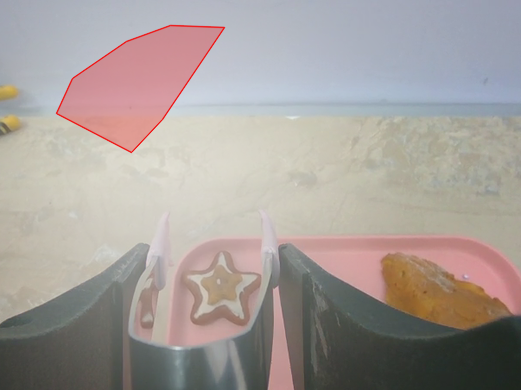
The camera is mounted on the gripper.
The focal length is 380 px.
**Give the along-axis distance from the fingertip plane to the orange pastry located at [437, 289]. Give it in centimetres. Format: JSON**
{"result_cm": 2.1}

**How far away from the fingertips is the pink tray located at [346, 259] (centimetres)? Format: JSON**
{"result_cm": 13.9}

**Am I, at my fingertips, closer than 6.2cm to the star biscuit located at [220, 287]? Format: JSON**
{"result": false}

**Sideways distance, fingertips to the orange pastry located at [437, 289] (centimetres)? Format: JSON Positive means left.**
{"left_cm": -13.2}

